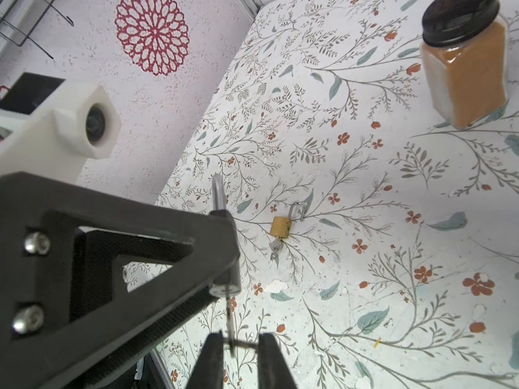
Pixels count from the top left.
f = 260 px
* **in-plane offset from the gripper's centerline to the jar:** 6.4 in to the right, 3.7 in up
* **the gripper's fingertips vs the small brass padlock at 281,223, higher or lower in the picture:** Lower
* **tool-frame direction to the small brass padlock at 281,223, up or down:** Down
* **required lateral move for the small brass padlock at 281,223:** Right
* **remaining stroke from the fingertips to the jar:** 6.0 in
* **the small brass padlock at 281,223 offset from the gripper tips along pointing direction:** 8.8 in
